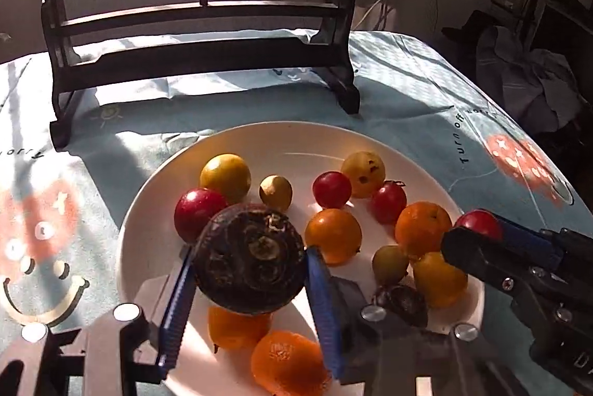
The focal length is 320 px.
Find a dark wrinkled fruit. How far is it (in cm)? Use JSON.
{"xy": [250, 262], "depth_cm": 10.6}
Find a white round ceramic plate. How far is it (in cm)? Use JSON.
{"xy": [218, 386], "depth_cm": 14.3}
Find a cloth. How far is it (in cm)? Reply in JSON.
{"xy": [4, 156], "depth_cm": 27.3}
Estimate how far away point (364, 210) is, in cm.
25.6
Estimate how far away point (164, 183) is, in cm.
23.5
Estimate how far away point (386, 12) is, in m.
0.978
